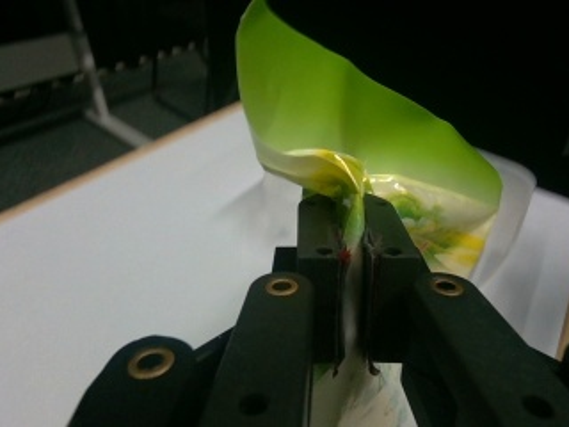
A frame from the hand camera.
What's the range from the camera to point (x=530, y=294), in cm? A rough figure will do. 36 centimetres
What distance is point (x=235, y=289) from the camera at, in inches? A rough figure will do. 14 inches
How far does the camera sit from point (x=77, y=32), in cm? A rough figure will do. 148 centimetres
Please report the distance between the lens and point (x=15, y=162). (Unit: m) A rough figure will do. 1.57 metres
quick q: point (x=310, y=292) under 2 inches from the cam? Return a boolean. False
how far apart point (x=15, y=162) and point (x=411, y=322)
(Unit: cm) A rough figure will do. 186 centimetres
